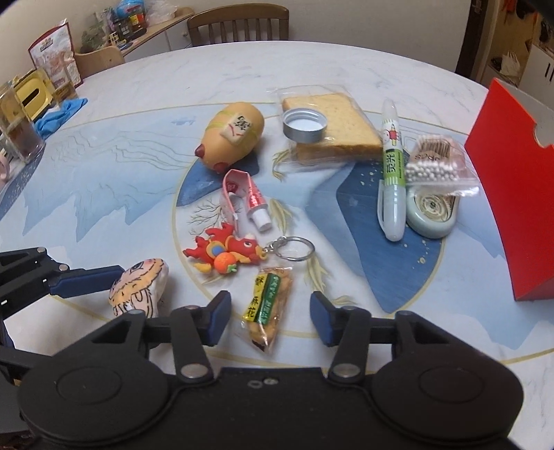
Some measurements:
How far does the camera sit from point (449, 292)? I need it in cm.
16.1

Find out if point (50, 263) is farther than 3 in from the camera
yes

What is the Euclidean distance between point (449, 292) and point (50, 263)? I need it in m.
0.290

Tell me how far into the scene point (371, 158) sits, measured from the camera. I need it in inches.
8.9

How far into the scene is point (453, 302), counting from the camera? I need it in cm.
15.6

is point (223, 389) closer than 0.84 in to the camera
no

